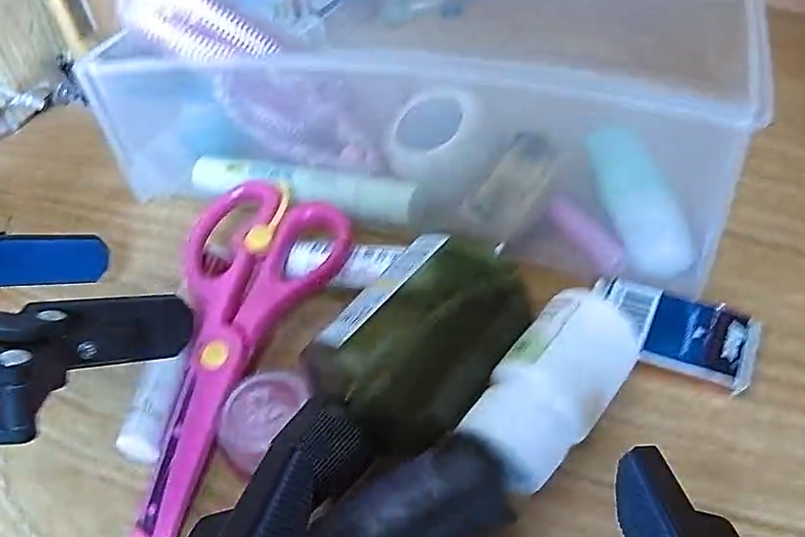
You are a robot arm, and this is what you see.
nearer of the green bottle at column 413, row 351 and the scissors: the green bottle
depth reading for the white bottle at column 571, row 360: 147 mm
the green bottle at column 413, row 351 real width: 38 mm
